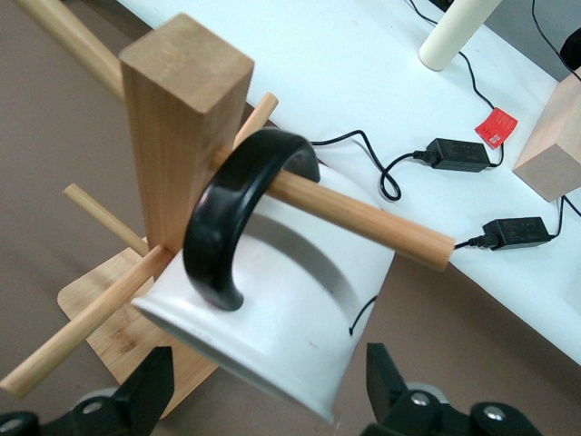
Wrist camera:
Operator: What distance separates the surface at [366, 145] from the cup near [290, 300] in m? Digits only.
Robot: 0.500
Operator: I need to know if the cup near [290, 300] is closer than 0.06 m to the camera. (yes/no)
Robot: No
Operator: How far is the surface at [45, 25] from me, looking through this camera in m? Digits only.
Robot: 0.105
